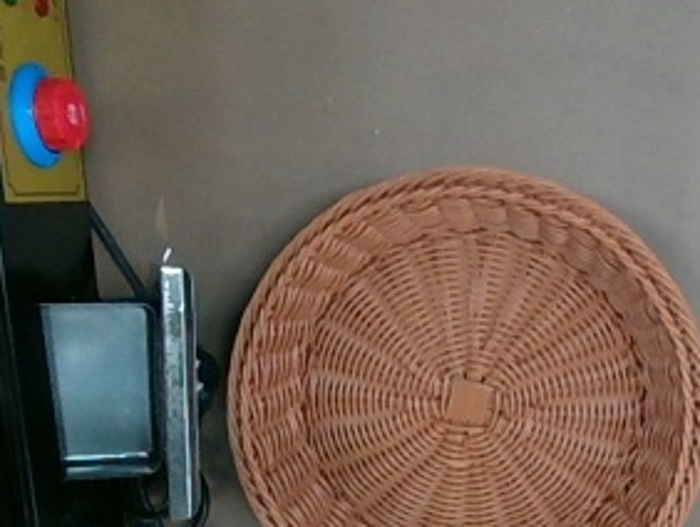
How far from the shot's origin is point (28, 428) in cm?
55.6

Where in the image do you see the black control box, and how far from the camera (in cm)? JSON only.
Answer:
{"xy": [6, 70], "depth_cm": 56.0}

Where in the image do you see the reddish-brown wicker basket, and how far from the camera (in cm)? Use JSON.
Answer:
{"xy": [472, 401], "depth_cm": 60.4}

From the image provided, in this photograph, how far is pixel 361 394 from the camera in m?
0.62

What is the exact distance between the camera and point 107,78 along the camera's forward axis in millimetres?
652

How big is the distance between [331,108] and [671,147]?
0.21 metres

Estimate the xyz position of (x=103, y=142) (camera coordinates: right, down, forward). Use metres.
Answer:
(-0.157, -0.075, 0.656)

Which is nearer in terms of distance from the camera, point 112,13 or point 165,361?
point 165,361

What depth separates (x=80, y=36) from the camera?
0.65 metres

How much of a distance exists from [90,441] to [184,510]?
8.2cm

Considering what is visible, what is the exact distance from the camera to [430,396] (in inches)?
24.03

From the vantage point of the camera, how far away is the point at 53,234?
60.5cm

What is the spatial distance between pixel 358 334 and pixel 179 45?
0.21 metres

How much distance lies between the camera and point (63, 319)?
23.75 inches

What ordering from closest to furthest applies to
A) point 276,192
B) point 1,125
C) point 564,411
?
point 1,125 → point 564,411 → point 276,192

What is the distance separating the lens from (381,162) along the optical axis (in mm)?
622

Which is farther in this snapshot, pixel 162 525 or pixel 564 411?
pixel 162 525

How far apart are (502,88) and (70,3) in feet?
0.91

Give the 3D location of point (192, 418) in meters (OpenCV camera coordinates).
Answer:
(-0.093, 0.093, 0.580)
